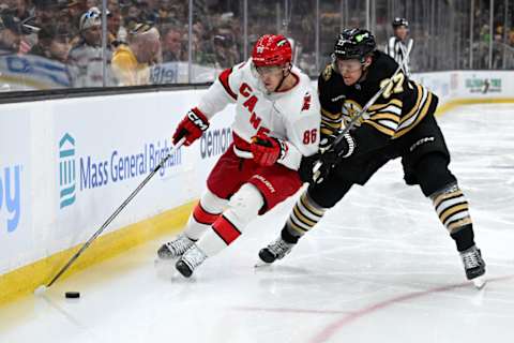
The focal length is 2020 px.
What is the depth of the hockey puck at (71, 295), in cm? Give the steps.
Endpoints: (64, 295), (80, 295)
True size: about 5.7 cm
Size in the image = 80 - 64 = 16 px
Depth = focal length * true size / size in the image = 2020 * 5.7 / 16 = 719.6 cm
